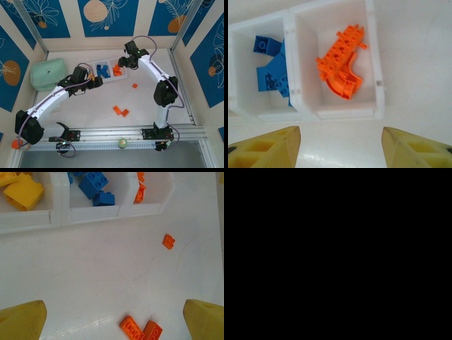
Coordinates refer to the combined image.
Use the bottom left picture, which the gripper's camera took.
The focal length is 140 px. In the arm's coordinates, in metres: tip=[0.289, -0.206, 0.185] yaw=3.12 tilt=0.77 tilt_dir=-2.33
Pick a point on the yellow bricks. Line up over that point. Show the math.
Yellow bricks: at (22, 189)
Where the gripper would land: (60, 284)
Gap right in the image ~ -0.060 m
Gap up in the image ~ 0.133 m
Image right, in the arm's axes = (cos(yaw), sin(yaw)) = (cos(3.12), sin(3.12)) = (-1.000, 0.022)
Image up, in the arm's axes = (-sin(yaw), cos(yaw)) = (-0.022, -1.000)
Move = gap right * image right + gap up * image up = -0.060 * (-1.000, 0.022) + 0.133 * (-0.022, -1.000) = (0.057, -0.134) m
Target = tip + move = (0.289, -0.206) + (0.057, -0.134) = (0.346, -0.340) m
Distance to move = sqrt(0.057**2 + (-0.134)**2) = 0.146 m
Already lined up (within 0.02 m)? 0.146 >= 0.02, so no
